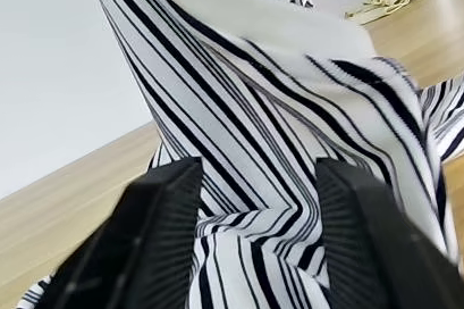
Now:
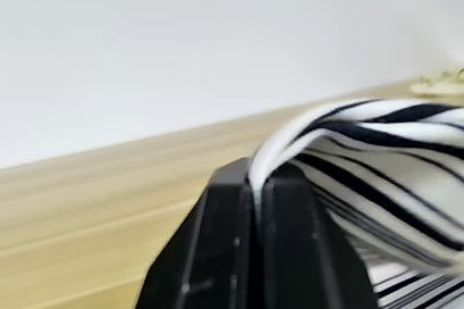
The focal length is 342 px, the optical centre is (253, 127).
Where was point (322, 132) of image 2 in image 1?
moved
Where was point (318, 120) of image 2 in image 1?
moved
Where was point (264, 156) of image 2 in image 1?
moved
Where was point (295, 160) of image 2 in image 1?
on the gripper
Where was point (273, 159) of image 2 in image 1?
moved
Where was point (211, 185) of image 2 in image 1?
on the gripper
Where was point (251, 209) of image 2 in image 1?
on the gripper
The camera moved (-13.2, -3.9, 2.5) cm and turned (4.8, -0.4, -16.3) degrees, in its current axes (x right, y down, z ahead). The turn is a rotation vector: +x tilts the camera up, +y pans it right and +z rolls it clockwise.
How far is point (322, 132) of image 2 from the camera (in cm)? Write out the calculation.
In image 1: it moved, so can't triangulate
Depth by eye ≈ 8.5 cm
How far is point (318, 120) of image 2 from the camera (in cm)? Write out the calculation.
In image 1: it moved, so can't triangulate
Depth by eye ≈ 8.4 cm
